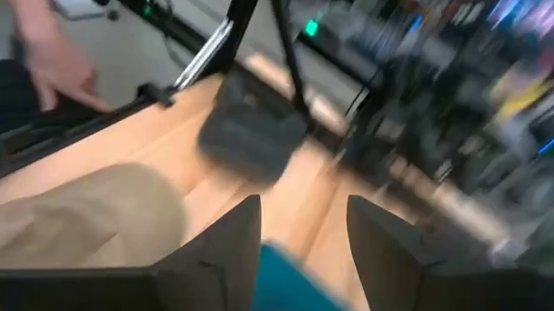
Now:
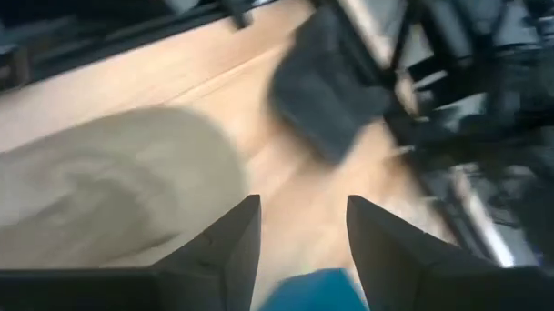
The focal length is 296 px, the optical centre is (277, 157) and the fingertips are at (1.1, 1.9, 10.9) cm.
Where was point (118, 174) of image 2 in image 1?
[72, 205]
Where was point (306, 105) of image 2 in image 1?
[229, 142]
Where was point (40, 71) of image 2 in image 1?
[17, 162]
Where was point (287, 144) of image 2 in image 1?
[221, 177]
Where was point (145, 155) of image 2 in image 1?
[94, 193]
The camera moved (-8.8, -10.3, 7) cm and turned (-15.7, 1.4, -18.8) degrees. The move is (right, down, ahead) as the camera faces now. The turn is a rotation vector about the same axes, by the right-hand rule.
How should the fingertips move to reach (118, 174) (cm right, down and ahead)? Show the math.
Same point in image 1: (72, 205)
Lens distortion: small
With the camera's turn undone = (72, 205) rotated by (15.7, -1.4, 18.8) degrees = (65, 52)
Parallax in y = 52 - 174 = -122 px
Pixels from centre = 52 - 157 = -105 px
Depth = (focal length * move down - pixels from centre * move ahead) / parallax = (296 * (-10.3) - (-105) * 7) / (-122) = (-3048.8 - (-735)) / (-122) = -2313.8 / (-122) = 19.0 cm
Right of the camera = (x - centre x) * depth / focal length = (118 - 277) * 19.0 / 296 = -10.2 cm
Down from the camera = (y - centre y) * depth / focal length = (174 - 157) * 19.0 / 296 = 1.1 cm
Offset = (right, down, depth) - fingertips = (-10.2, 1.1, 19.0) - (1.1, 1.9, 10.9) = (-11.3, -0.8, 8.1) cm
Would closing now pinch that exact spot? no
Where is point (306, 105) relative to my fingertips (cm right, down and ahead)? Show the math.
Same point in image 1: (229, 142)
Lens distortion: small
With the camera's turn undone = (229, 142) rotated by (15.7, -1.4, 18.8) degrees = (240, 41)
Parallax in x = 240 - 306 = -66 px
Pixels from centre = 240 - 277 = -37 px
Depth = (focal length * move right - pixels from centre * move ahead) / parallax = (296 * (-8.8) - (-37) * 7) / (-66) = (-2604.8 - (-259)) / (-66) = -2345.8 / (-66) = 35.5 cm
Right of the camera = (x - centre x) * depth / focal length = (306 - 277) * 35.5 / 296 = 3.5 cm
Down from the camera = (y - centre y) * depth / focal length = (105 - 157) * 35.5 / 296 = -6.2 cm
Offset = (right, down, depth) - fingertips = (3.5, -6.2, 35.5) - (1.1, 1.9, 10.9) = (2.4, -8.1, 24.6) cm
Would closing now pinch that exact spot? no
